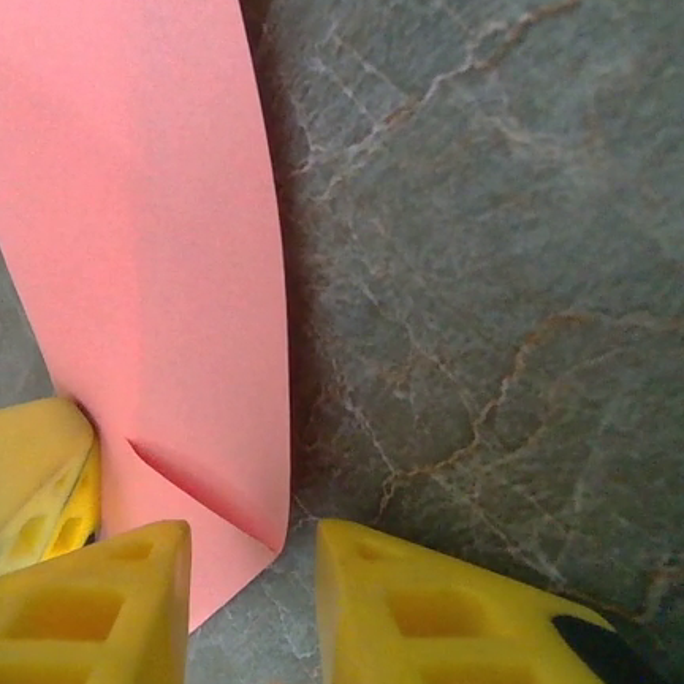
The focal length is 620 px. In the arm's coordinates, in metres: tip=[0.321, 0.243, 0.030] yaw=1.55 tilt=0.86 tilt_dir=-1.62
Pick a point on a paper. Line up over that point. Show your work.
Paper: pixel (91, 60)
Where the gripper would land: (315, 509)
Offset right in the image ≈ -0.053 m
Offset up in the image ≈ 0.067 m
Image right, in the arm's axes = (cos(yaw), sin(yaw)) = (cos(1.55), sin(1.55)) = (0.021, 1.000)
Image up, in the arm's axes = (-sin(yaw), cos(yaw)) = (-1.000, 0.021)
Move = offset right × image right + offset up × image up = -0.053 × (0.021, 1.000) + 0.067 × (-1.000, 0.021) = (-0.068, -0.052) m
Target = tip + move = (0.321, 0.243) + (-0.068, -0.052) = (0.253, 0.191) m
Length of the move = √((-0.068)² + (-0.052)²) = 0.086 m
Already lined up (within 0.02 m)? 0.086 ≥ 0.02, so no
